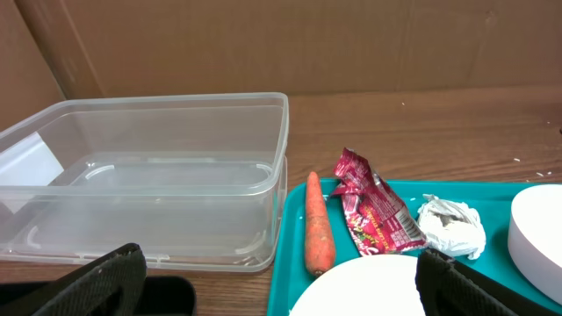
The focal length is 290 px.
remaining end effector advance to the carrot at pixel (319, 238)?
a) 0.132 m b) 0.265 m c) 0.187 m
a
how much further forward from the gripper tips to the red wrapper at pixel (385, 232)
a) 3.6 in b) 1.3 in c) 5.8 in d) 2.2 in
c
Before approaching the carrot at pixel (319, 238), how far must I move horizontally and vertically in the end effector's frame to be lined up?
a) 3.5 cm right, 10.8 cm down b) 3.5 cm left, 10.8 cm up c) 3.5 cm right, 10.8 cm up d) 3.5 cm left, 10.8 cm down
a
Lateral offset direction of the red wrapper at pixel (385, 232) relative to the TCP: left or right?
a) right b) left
a
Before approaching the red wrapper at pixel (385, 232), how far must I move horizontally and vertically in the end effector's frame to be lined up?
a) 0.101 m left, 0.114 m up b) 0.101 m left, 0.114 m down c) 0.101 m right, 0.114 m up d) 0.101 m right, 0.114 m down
d
